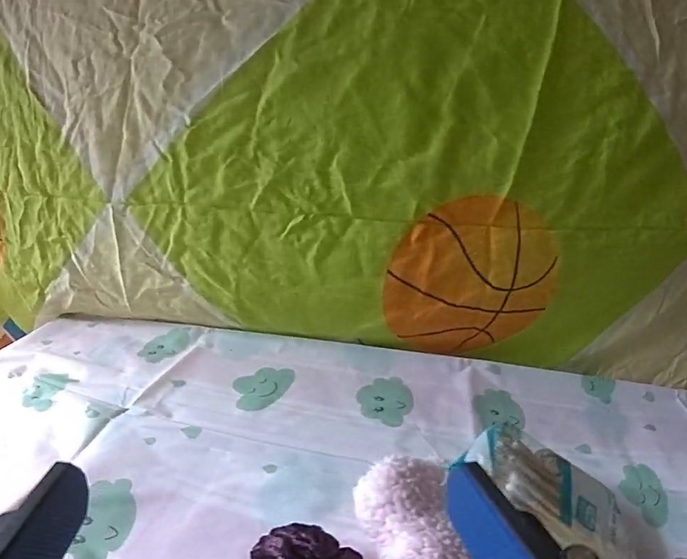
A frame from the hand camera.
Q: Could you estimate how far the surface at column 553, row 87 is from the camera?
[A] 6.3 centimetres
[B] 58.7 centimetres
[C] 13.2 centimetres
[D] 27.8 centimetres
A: [D]
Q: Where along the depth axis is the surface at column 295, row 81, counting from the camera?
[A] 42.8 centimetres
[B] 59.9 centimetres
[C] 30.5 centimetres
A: [C]
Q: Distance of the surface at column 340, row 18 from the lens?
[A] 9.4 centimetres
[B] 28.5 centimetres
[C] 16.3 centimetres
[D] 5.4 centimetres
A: [B]
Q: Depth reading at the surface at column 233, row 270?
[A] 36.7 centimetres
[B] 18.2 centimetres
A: [A]
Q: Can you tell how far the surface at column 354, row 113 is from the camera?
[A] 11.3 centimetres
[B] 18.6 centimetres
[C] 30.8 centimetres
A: [C]
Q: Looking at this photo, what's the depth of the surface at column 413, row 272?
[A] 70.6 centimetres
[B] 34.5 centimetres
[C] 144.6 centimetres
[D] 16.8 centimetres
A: [B]
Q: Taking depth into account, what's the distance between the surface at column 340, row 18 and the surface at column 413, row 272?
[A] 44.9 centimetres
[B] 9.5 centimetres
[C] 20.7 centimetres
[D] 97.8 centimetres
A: [C]
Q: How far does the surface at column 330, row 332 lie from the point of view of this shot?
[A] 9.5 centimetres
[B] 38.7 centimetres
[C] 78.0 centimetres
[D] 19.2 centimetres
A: [B]
